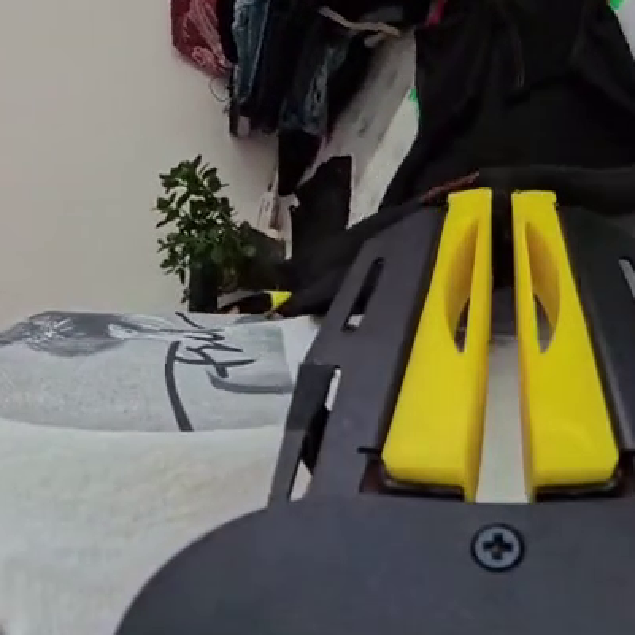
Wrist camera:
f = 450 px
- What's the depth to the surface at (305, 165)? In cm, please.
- About 149 centimetres from the camera.
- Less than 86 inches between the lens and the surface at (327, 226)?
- yes
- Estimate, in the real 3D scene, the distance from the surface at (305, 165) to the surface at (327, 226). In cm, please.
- Roughly 59 centimetres in a straight line.
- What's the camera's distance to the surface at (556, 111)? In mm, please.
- Depth: 377 millimetres.
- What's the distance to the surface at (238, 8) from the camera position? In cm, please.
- The camera is 93 centimetres from the surface at (238, 8).
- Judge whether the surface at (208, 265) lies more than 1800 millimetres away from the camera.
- no
